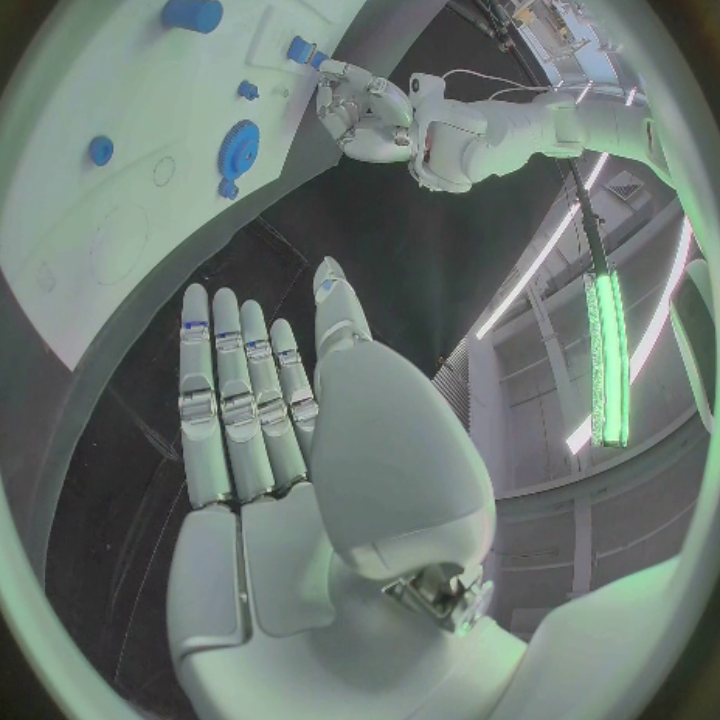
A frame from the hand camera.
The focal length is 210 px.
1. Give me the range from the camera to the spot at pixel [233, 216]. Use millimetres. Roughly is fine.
263 mm
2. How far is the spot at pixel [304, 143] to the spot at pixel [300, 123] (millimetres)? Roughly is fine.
71 mm
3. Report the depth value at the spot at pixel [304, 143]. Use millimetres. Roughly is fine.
319 mm
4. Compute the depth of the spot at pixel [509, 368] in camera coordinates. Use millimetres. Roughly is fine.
2635 mm
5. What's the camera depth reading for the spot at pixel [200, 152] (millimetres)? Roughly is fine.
126 mm
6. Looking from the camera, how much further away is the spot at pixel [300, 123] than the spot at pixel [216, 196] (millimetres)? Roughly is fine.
61 mm
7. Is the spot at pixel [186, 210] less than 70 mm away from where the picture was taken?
Nope
